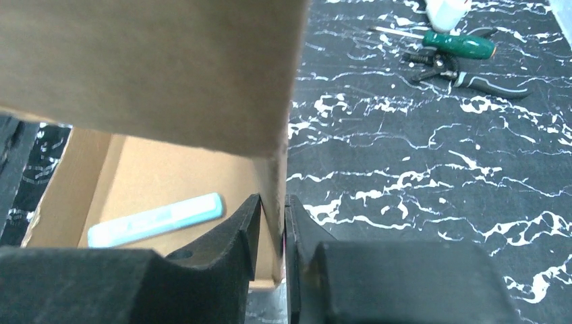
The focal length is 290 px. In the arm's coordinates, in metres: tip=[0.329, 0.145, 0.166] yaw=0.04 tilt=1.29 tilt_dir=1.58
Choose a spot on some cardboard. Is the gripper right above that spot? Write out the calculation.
Cardboard: pixel (124, 175)
Spot straight below the gripper: (263, 244)
Error right in the picture: about -0.144 m
Error up in the picture: about 0.069 m
Picture right, in the arm's axes = (cos(yaw), sin(yaw)) = (cos(0.04), sin(0.04)) = (0.999, 0.040)
Picture up, in the arm's axes = (-sin(yaw), cos(yaw)) = (-0.040, 0.999)
Move = error right * picture right + error up * picture up = -0.144 * (0.999, 0.040) + 0.069 * (-0.040, 0.999) = (-0.147, 0.063) m
New position = tip + move = (0.329, 0.145) + (-0.147, 0.063) = (0.182, 0.208) m
Distance to move = sqrt((-0.147)^2 + 0.063^2) = 0.160 m
Lined up (within 0.02 m)? 0.160 >= 0.02, so no
